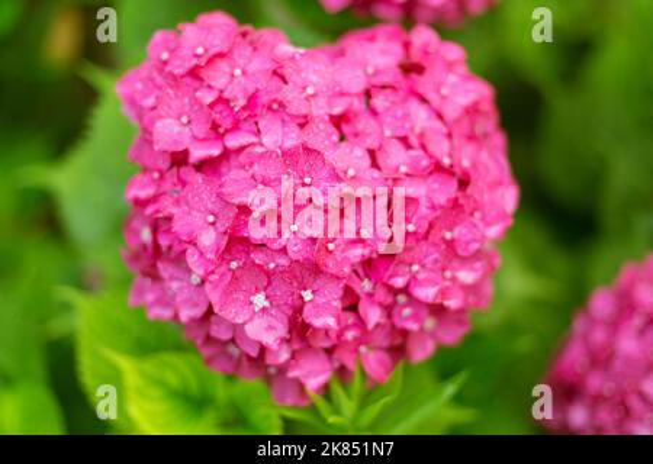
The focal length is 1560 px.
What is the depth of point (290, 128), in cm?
55.8
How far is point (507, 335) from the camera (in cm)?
68.8
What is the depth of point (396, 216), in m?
0.561
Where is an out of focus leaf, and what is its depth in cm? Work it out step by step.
Position in the image: (96, 180)
Opposite edges: (89, 260), (106, 74)
Apparent span = sqrt((106 - 89)^2 + (260 - 74)^2) = 187 px
Actual span ≈ 8.5 cm
Depth = focal length * actual span / apparent span = 1560 * 8.5 / 187 = 70.9 cm
